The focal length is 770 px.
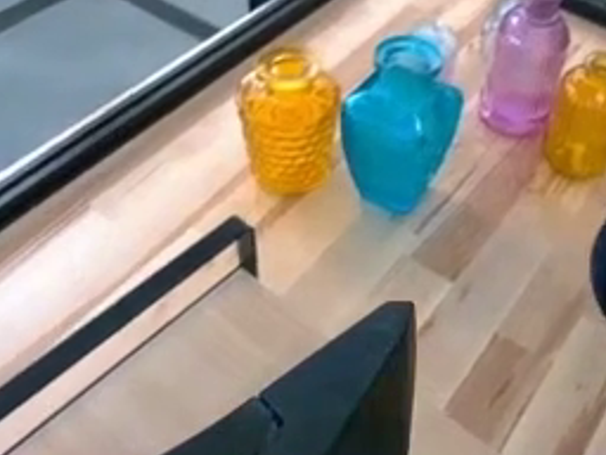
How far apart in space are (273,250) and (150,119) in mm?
166

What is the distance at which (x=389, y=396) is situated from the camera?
85mm

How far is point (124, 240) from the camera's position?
1.867ft

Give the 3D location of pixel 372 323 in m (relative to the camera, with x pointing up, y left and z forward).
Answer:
(-0.012, -0.009, 0.097)

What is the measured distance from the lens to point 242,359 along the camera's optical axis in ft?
1.099

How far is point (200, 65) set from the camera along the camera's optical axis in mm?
679

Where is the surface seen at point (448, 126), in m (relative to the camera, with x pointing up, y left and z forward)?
(0.071, -0.103, 0.535)

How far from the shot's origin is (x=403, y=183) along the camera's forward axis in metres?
0.548

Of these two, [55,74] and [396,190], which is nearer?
[396,190]

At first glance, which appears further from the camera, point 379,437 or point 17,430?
point 17,430

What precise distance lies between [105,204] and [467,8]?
40.4 cm

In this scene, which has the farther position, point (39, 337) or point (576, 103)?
point (576, 103)

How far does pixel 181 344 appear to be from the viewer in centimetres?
34.0

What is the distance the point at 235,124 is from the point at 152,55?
154.7cm

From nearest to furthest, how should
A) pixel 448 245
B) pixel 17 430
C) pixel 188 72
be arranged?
1. pixel 17 430
2. pixel 448 245
3. pixel 188 72

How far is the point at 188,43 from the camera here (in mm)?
2144

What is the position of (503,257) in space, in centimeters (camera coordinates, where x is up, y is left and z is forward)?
(-2.2, -14.7, 55.1)

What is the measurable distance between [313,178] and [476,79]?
203 millimetres

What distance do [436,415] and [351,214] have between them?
0.927ft

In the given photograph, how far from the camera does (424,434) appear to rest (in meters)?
0.308

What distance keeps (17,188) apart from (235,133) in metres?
0.157

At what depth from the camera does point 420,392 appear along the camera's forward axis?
483 mm

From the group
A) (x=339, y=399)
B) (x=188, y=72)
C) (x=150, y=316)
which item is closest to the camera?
(x=339, y=399)
